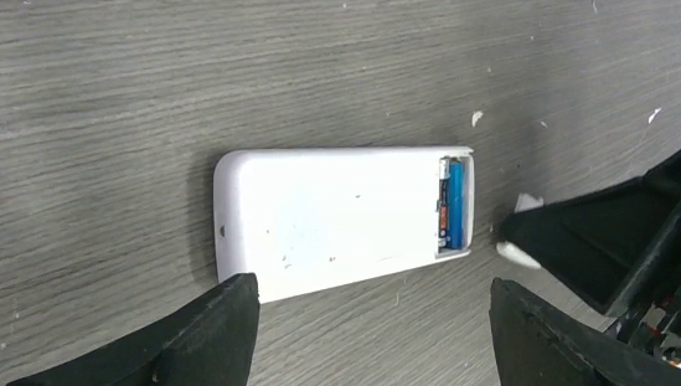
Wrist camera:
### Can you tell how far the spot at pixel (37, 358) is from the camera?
Depth: 164 mm.

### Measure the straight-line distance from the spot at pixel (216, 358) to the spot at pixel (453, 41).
204 mm

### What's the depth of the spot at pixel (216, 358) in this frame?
Depth: 114 mm.

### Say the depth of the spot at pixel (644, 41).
It's about 399 mm away.

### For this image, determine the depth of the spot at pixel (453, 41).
The depth is 265 mm.

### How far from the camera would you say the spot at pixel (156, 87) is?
180 mm from the camera.

